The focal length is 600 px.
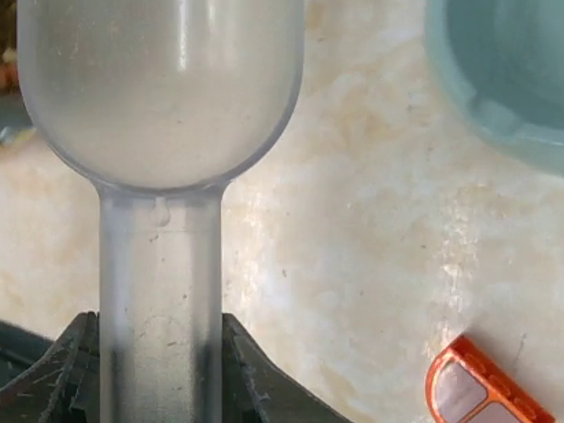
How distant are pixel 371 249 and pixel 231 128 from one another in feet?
0.922

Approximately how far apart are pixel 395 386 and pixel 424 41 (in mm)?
206

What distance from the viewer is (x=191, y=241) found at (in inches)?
4.42

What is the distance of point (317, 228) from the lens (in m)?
0.400

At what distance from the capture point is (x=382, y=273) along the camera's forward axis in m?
0.381

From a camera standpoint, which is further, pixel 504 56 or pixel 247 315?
pixel 247 315

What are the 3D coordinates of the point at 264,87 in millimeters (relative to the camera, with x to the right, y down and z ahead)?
(-4, -24, 115)

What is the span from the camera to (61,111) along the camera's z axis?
0.107 metres

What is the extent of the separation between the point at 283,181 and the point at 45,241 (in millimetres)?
249

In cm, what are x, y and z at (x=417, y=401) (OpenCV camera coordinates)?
(8.1, 11.6, 37.4)

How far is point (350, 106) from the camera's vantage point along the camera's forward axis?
1.269ft

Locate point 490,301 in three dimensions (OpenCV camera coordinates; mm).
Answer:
(114, 51, 354)

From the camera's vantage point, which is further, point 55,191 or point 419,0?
point 55,191

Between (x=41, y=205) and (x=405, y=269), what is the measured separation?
0.332 m

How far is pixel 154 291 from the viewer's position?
109mm

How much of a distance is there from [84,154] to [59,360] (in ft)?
0.127

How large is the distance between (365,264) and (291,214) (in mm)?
59

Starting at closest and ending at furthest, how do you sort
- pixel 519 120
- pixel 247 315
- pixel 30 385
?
pixel 30 385 < pixel 519 120 < pixel 247 315

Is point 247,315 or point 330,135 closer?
point 330,135

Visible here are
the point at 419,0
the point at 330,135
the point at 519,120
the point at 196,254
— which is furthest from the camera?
the point at 330,135

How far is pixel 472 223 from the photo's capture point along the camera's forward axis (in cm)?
35.7

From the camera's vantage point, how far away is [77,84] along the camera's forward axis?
0.106m

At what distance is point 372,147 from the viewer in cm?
38.2
